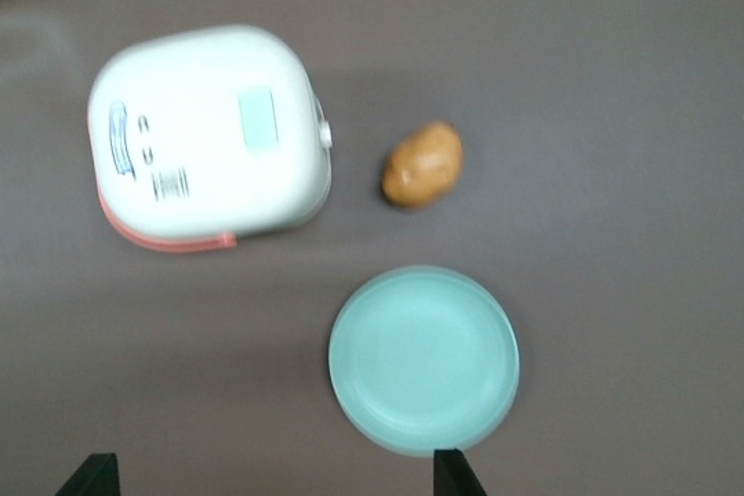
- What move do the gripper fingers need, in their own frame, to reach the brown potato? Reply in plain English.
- In gripper coordinates, the offset from the fingertips to the brown potato is 0.114 m to the right, 0.100 m up and 0.380 m forward.
